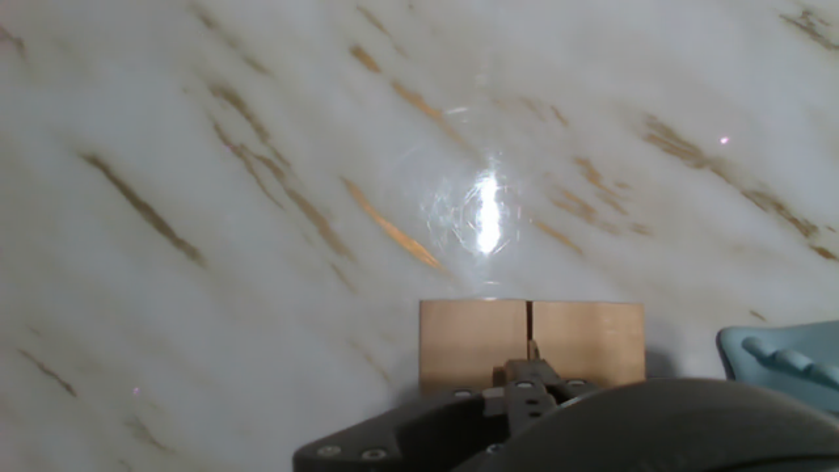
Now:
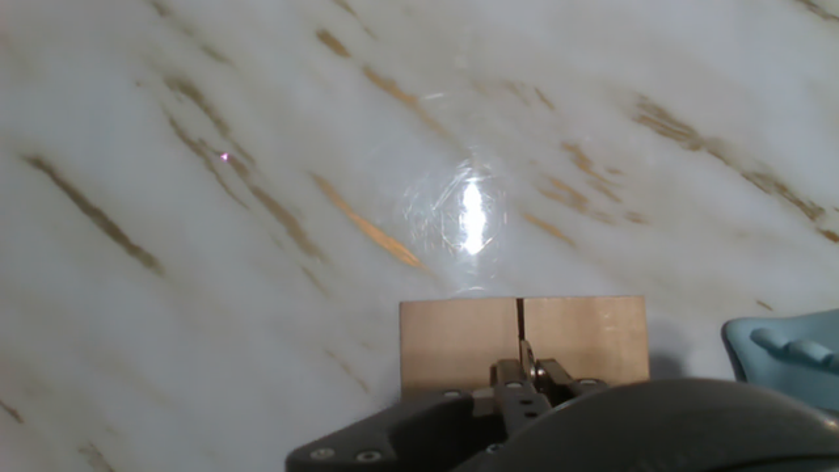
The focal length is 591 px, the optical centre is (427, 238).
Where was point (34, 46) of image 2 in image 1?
[91, 52]
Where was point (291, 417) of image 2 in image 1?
[317, 400]
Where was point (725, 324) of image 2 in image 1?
[720, 331]
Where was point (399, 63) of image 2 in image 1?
[425, 78]
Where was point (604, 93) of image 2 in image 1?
[616, 112]
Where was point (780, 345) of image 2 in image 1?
[768, 353]
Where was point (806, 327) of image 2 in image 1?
[795, 337]
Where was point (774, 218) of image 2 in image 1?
[770, 234]
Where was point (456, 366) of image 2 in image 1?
[470, 360]
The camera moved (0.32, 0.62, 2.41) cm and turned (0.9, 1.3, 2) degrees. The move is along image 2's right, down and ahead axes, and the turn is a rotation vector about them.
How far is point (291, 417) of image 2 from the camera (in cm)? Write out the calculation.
Same point in image 1: (317, 400)
Lens distortion: small
Without the rotation = (317, 400) rotated by (-0.9, -1.3, -2) degrees = (308, 415)
Shift in x = 308 - 291 = 17 px
Pixels from centre = 308 - 427 = -119 px
Depth = (focal length * move right - pixels from centre * move ahead) / shift = (591 * 0.32 - (-119) * 2.41) / 17 = (189.12 - (-286.79)) / 17 = 475.91 / 17 = 28.0 cm
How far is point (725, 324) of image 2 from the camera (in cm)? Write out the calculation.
Same point in image 1: (720, 331)
Lens distortion: small
Without the rotation = (720, 331) rotated by (-0.9, -1.3, -2) degrees = (707, 329)
Shift in x = 707 - 725 = -18 px
Pixels from centre = 707 - 427 = 280 px
Depth = (focal length * move right - pixels from centre * move ahead) / shift = (591 * 0.32 - 280 * 2.41) / (-18) = (189.12 - 674.8) / (-18) = -485.68 / (-18) = 27.0 cm
